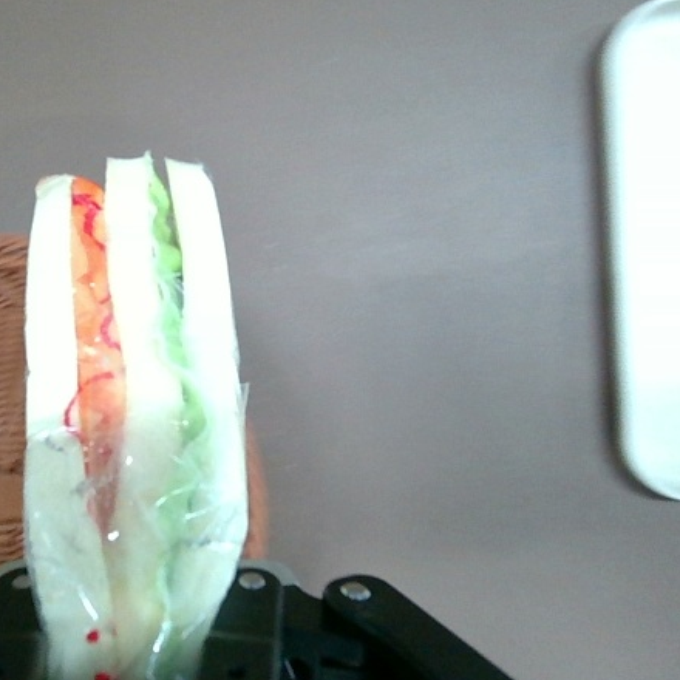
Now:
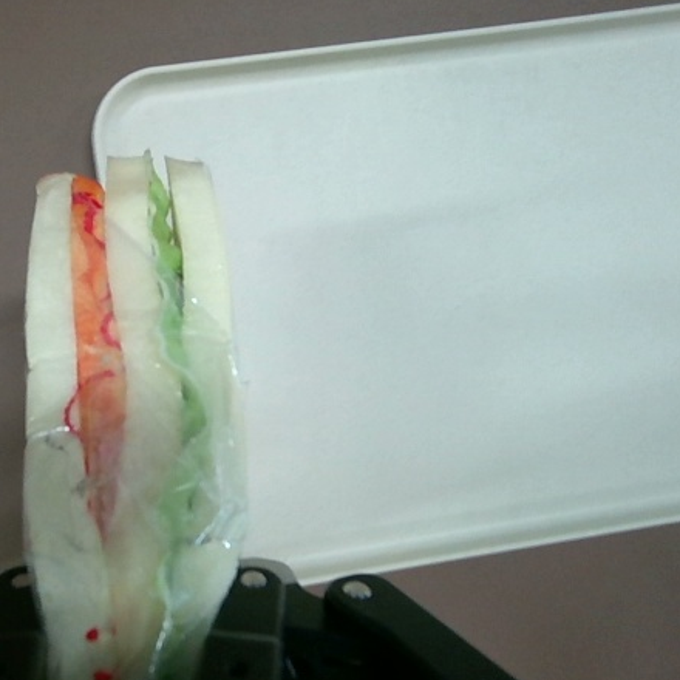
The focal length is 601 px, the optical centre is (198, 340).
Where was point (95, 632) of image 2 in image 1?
moved
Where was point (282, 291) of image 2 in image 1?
out of view
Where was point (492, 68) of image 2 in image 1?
out of view
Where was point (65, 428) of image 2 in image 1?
moved
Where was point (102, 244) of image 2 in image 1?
moved
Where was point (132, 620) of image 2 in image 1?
moved
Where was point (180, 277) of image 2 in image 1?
moved
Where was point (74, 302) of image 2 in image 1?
moved
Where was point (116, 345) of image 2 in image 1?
moved
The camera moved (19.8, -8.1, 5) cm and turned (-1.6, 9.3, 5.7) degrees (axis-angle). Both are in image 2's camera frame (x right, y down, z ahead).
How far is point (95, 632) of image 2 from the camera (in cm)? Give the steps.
Same point in image 1: it moved, so can't triangulate
Depth by eye: about 9.8 cm
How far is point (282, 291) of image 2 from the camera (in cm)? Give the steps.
Same point in image 1: out of view, so can't triangulate
Depth by eye: about 30.6 cm
